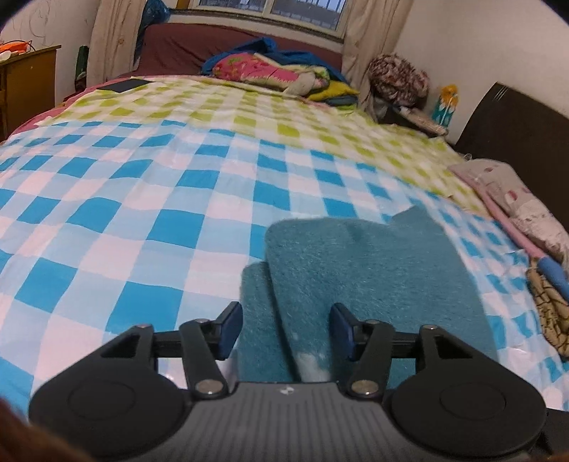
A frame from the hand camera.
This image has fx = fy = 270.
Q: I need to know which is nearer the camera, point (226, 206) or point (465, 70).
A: Point (226, 206) is closest.
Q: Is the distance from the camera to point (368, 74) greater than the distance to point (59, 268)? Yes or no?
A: yes
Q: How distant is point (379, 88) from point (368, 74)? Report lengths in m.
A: My estimate is 0.17 m.
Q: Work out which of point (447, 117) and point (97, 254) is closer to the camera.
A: Point (97, 254), it seems.
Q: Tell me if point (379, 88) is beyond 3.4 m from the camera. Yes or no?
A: no
